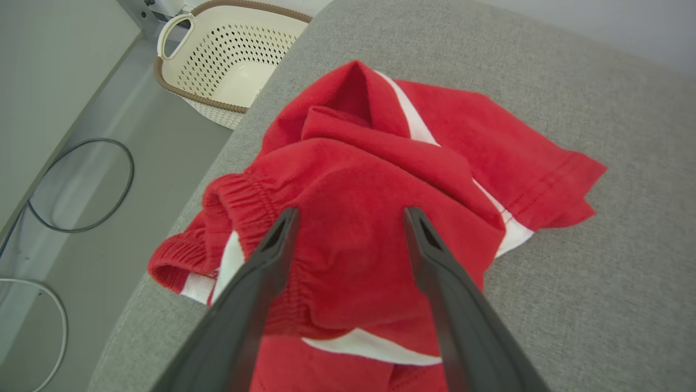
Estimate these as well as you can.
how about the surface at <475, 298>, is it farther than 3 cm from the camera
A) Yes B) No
A) Yes
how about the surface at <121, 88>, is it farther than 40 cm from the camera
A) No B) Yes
B) Yes
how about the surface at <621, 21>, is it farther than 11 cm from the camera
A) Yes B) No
A) Yes
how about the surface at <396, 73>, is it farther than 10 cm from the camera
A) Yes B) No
A) Yes
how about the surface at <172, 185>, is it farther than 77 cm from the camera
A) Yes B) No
B) No
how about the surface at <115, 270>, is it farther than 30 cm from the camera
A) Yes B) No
A) Yes
